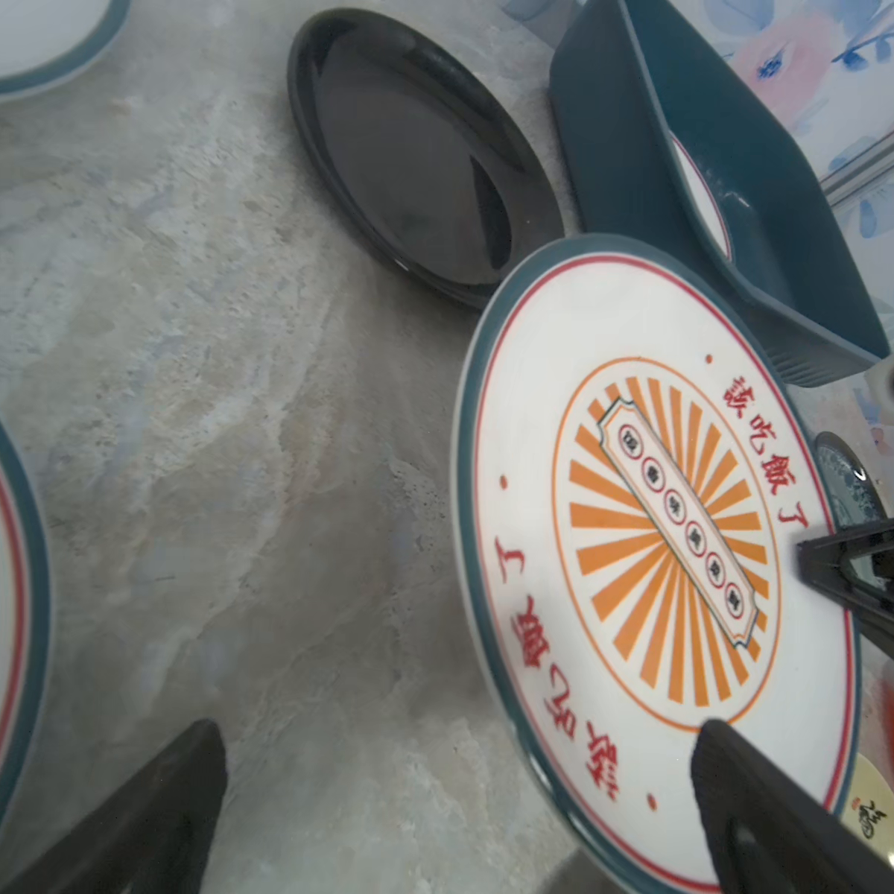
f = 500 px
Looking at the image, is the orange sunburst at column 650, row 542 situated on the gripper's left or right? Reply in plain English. Relative to my fingers, the orange sunburst at column 650, row 542 is on my right.
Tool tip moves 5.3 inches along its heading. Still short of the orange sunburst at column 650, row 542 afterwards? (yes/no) No
